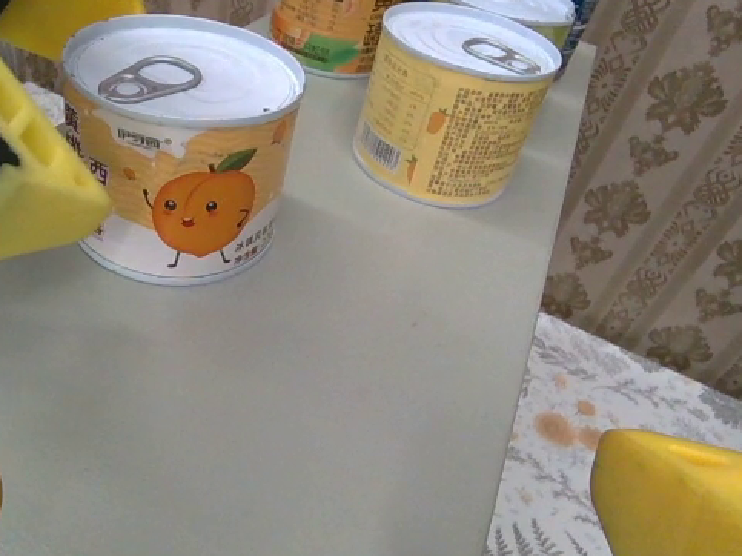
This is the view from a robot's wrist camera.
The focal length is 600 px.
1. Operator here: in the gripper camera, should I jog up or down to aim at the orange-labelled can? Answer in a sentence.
The gripper should go up.
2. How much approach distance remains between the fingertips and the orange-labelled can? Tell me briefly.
Roughly 0.089 m.
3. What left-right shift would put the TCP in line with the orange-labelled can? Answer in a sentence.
I'd say 0.029 m to the left.
